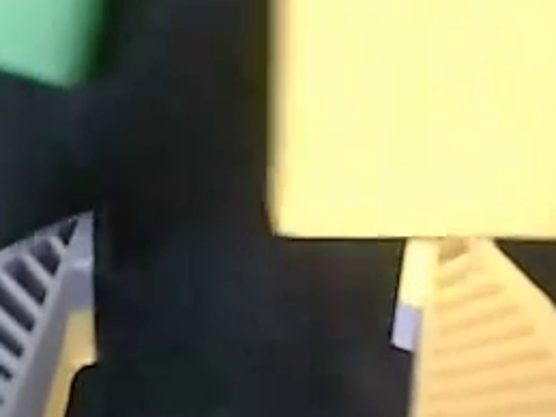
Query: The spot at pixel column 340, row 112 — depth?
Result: 11.5 centimetres.
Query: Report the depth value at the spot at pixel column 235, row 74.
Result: 11.5 centimetres.
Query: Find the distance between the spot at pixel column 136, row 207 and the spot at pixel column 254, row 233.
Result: 1.5 centimetres.
